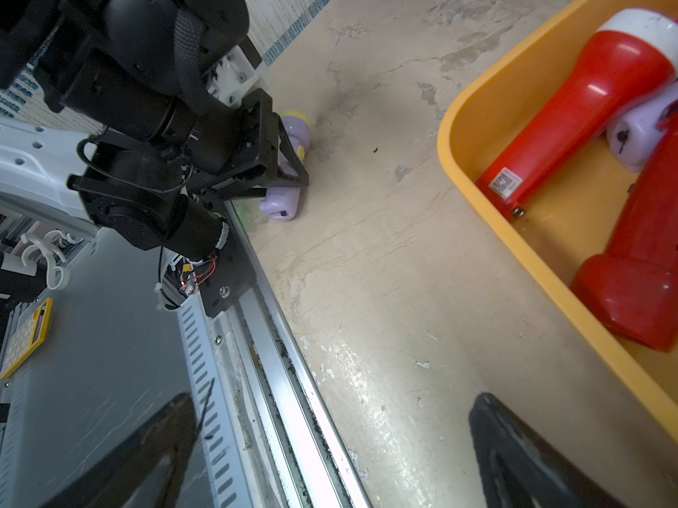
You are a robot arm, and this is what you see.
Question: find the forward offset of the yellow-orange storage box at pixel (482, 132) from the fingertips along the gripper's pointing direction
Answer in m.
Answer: About 0.168 meters

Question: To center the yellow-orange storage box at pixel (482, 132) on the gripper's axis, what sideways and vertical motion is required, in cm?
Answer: 11.0 centimeters to the right / 6.7 centimeters up

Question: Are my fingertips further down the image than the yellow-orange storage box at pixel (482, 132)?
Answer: Yes

